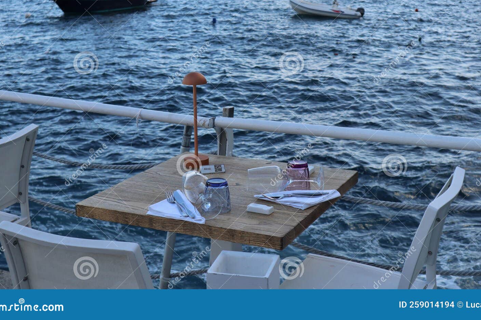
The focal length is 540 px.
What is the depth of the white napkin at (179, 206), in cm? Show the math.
Opposite edges: (148, 208), (205, 218)
Real size across the line of sight ≈ 22.8 cm
Size in the image = sqrt((205 - 148)^2 + (218 - 208)^2) = 58 px
Depth = focal length * real size / size in the image = 540 * 22.8 / 58 = 212.3 cm
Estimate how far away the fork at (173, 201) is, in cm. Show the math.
Opposite edges: (165, 192), (188, 215)
Real size across the line of sight ≈ 13.1 cm
Size in the image = sqrt((188 - 165)^2 + (215 - 192)^2) = 33 px
Depth = focal length * real size / size in the image = 540 * 13.1 / 33 = 214.4 cm
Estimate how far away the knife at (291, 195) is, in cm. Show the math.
Opposite edges: (257, 197), (327, 192)
Real size across the line of sight ≈ 29.4 cm
Size in the image = sqrt((327 - 257)^2 + (197 - 192)^2) = 70 px
Depth = focal length * real size / size in the image = 540 * 29.4 / 70 = 226.8 cm
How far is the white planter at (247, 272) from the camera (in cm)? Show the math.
Opposite edges: (206, 272), (279, 272)
Real size across the line of sight ≈ 24.0 cm
Size in the image = 279 - 206 = 73 px
Depth = focal length * real size / size in the image = 540 * 24.0 / 73 = 177.5 cm
